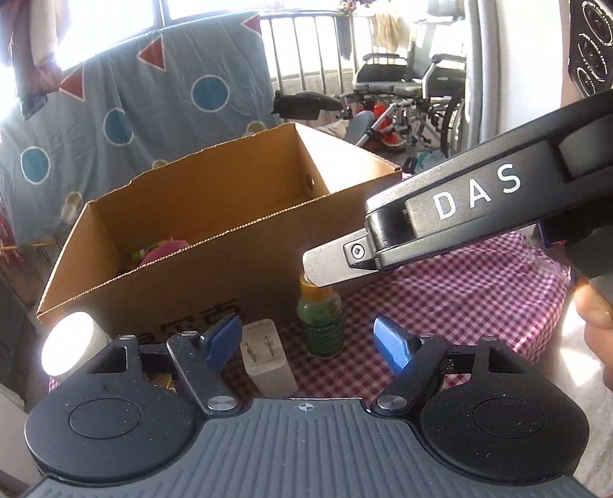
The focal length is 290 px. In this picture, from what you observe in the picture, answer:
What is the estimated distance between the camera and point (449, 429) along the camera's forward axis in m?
0.048

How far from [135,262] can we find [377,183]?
31.0 centimetres

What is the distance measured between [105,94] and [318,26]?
121.0 cm

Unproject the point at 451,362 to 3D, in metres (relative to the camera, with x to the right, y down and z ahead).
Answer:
(0.049, 0.038, 0.085)

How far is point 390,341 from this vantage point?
4.26 inches

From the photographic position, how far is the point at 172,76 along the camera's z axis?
3.566 ft

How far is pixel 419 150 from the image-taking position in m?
1.174

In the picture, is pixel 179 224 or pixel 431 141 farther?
pixel 431 141

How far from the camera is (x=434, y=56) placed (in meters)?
0.885

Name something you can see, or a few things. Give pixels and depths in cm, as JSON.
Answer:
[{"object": "open cardboard box", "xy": [192, 276], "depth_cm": 16.9}, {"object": "green dropper bottle", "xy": [320, 323], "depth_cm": 17.7}, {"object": "white jar", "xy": [71, 345], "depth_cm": 11.5}, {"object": "wheelchair", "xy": [413, 87], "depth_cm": 96.4}, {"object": "white charger", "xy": [268, 361], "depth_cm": 16.3}]

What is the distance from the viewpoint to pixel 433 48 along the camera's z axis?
1116 mm

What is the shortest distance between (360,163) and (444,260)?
0.405ft

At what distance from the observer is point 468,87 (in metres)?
0.859

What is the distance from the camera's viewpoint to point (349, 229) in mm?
206

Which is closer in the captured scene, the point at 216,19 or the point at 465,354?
the point at 465,354

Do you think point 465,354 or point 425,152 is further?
point 425,152

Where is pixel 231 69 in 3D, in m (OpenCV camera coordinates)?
(-0.385, -0.925, 1.207)

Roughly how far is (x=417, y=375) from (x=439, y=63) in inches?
50.90
